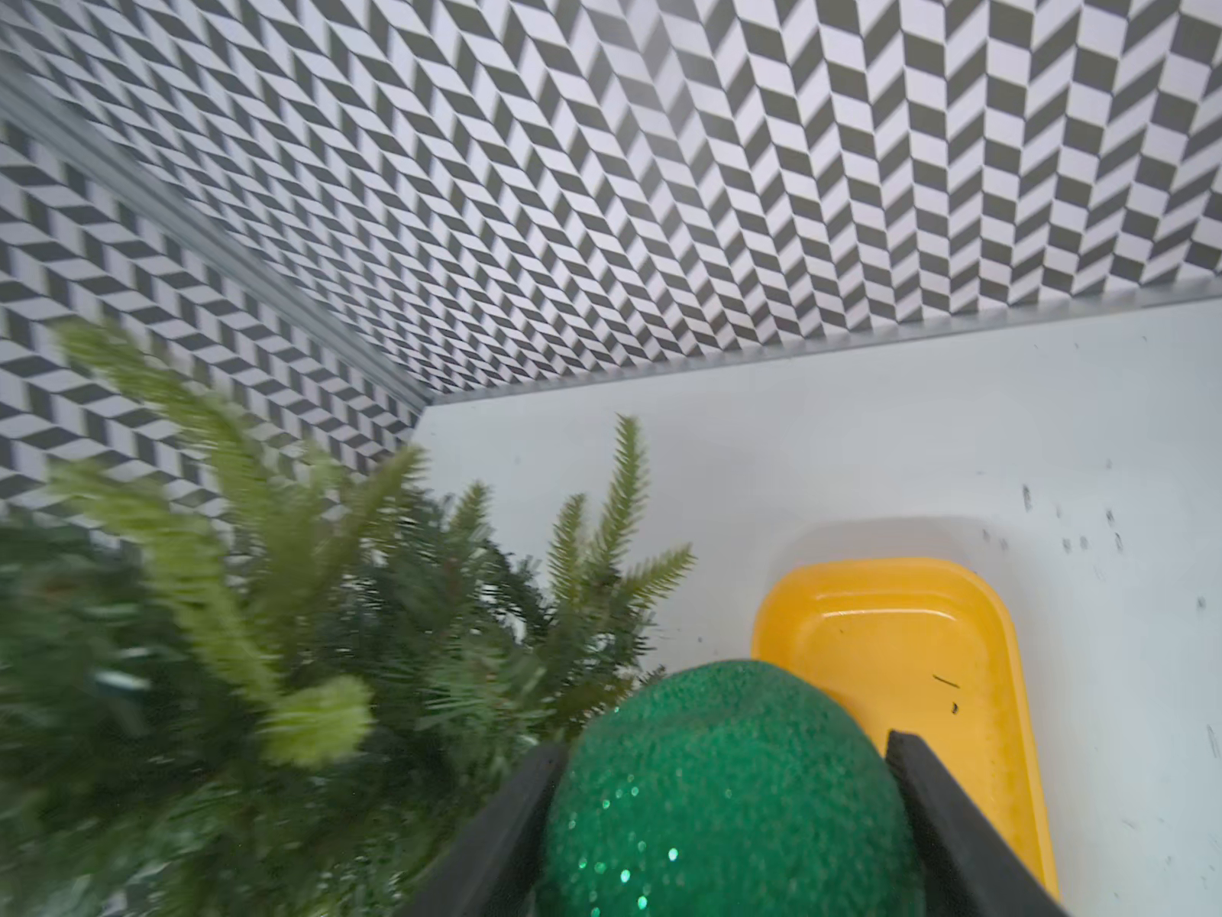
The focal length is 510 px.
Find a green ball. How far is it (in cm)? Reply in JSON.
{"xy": [726, 804], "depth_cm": 6.5}
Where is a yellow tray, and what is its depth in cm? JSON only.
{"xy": [894, 632], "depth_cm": 38.1}
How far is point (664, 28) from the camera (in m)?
0.327
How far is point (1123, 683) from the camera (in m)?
0.322
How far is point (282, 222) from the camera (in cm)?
57.3
